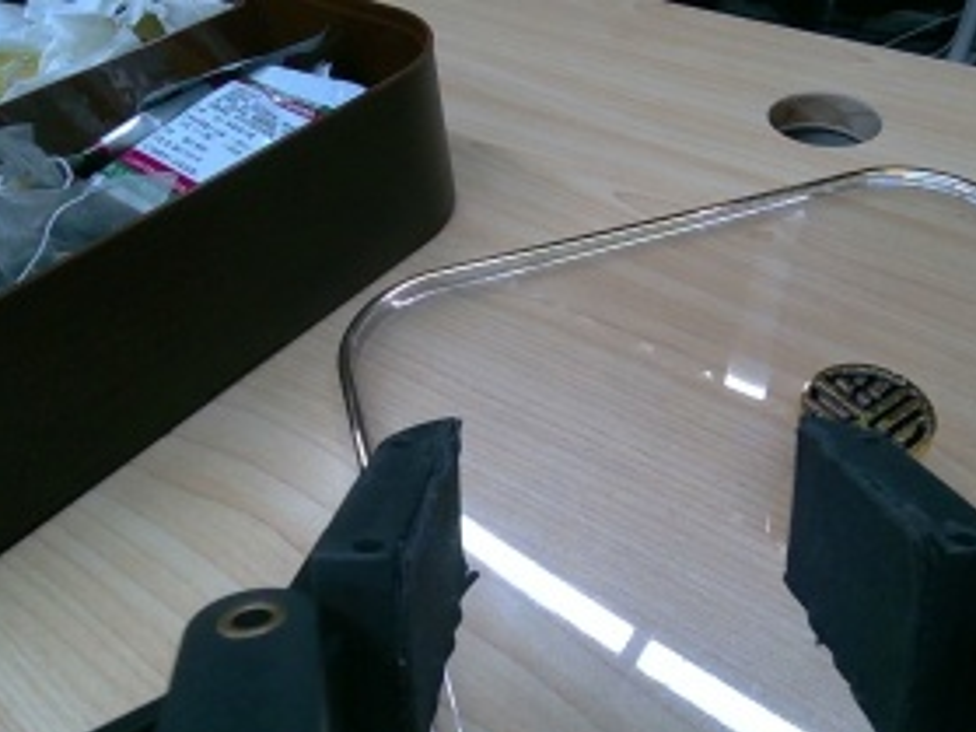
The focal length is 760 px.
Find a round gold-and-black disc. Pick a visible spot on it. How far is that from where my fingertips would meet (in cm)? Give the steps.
Where the fingertips would meet: pixel (622, 464), depth ≈ 11.2 cm
Round gold-and-black disc: pixel (865, 394), depth ≈ 19.2 cm
Forward = object depth − fingertip depth = 19.2 − 11.2 = 8.0 cm
Right of the fingertips ≈ 6.8 cm
Down from the fingertips ≈ -1.3 cm
Straight-line distance = √(forward² + right² + down²) = √(8.0² + 6.8² + (-1.3)²) = 10.6 cm
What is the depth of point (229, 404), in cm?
23.9
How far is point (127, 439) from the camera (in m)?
0.221
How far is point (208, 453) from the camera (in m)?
0.227
